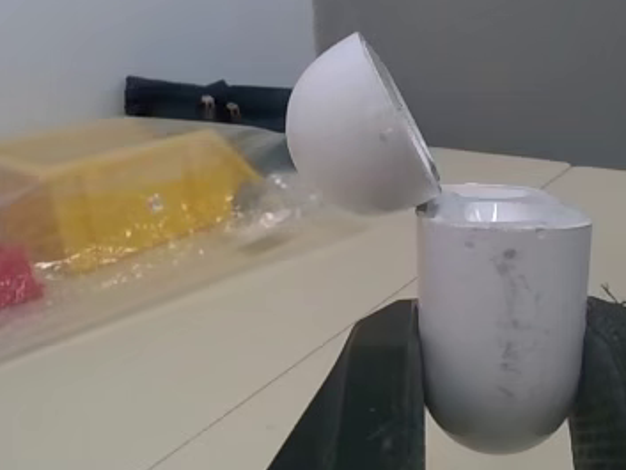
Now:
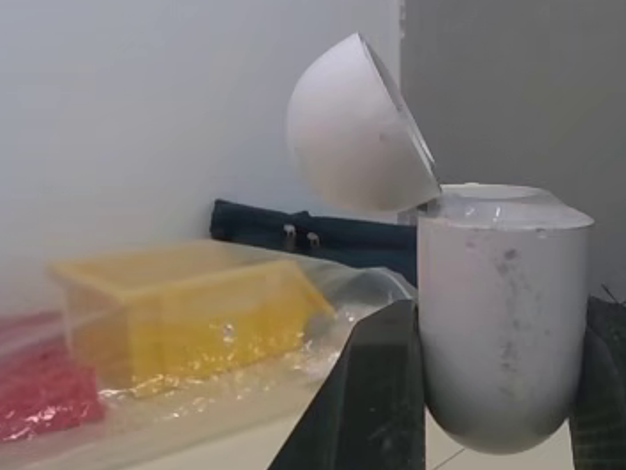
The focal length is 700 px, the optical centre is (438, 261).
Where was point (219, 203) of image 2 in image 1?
[130, 79]
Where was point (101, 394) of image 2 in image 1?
[36, 267]
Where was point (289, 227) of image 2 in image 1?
[207, 98]
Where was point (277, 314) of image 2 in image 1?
[204, 182]
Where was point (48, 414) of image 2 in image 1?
out of view
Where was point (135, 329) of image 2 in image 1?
[61, 204]
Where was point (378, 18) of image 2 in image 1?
out of view
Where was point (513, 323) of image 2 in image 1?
moved
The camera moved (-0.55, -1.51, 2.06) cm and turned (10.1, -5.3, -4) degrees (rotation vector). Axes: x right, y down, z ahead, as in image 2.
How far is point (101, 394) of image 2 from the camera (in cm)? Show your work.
Match in image 1: (36, 267)
Lens distortion: small
With the camera's turn undone = (36, 267) rotated by (-10.1, 5.3, 4) degrees = (110, 363)
Shift in y = 363 - 394 = -31 px
Pixels from centre = 363 - 261 = 102 px
Depth = (focal length × move down - pixels from centre × move ahead) / shift = (700 × (-1.51) - 102 × 2.06) / (-31) = (-1057 - 210.12) / (-31) = -1267.12 / (-31) = 40.9 cm
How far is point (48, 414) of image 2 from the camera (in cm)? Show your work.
Match in image 1: out of view, so can't triangulate
Depth ≈ 37.3 cm
